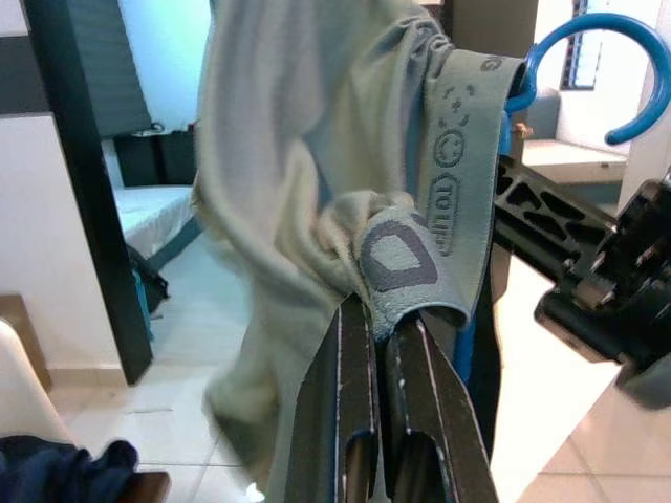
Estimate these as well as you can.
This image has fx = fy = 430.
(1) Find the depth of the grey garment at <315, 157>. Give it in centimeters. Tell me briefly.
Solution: 16.0 cm, roughly.
